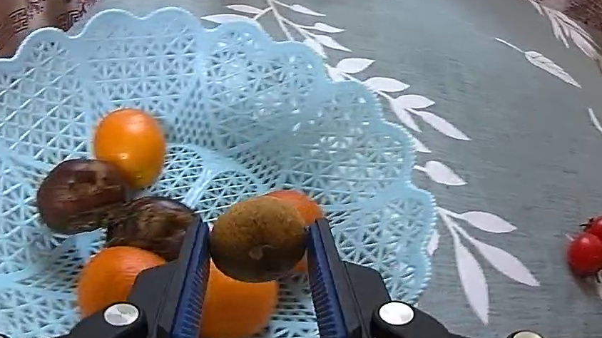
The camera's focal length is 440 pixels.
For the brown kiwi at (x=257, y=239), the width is 25 mm.
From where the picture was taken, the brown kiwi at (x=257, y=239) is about 109 mm away.
